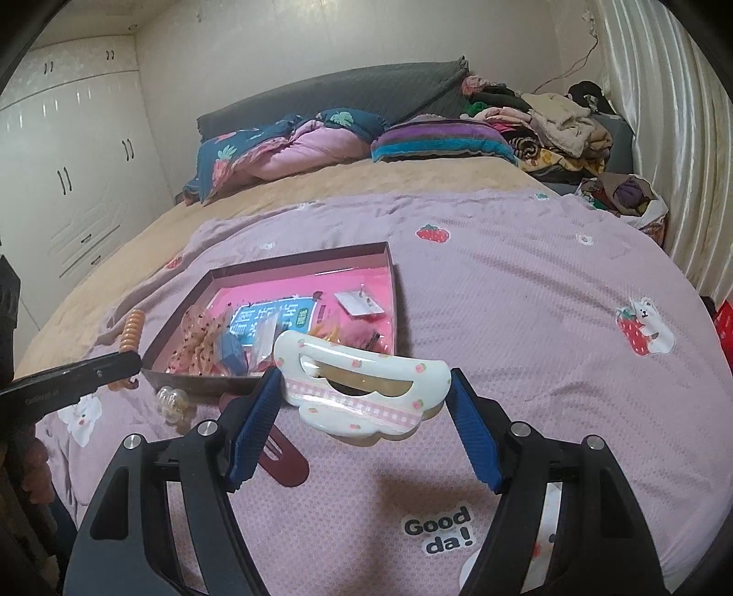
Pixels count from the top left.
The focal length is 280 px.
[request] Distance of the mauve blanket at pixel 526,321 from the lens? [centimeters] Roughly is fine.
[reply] 27cm.
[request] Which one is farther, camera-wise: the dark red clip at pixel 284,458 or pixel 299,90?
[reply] Pixel 299,90.
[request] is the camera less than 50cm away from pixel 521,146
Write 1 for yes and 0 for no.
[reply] 0
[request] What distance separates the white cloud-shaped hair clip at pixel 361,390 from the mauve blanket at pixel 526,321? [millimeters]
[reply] 239mm.
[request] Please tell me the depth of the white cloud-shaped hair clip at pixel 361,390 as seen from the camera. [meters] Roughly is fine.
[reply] 0.11m.
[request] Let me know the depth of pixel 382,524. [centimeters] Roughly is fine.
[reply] 15cm.
